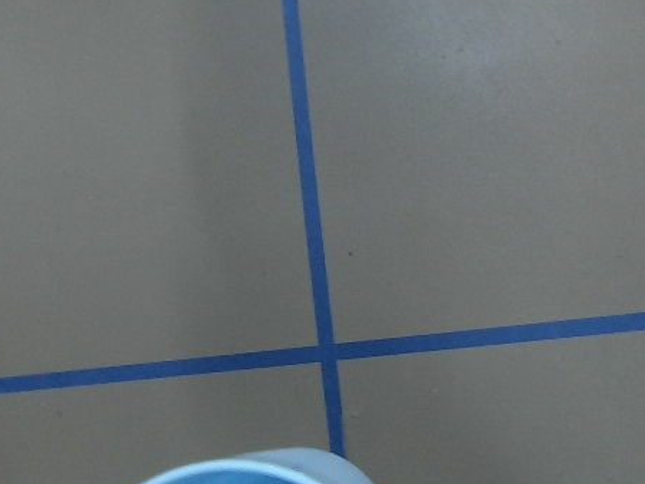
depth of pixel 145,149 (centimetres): 42.5
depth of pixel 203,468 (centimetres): 20.5
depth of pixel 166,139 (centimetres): 42.3
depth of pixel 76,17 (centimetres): 43.7
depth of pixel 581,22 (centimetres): 38.3
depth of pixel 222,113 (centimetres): 41.7
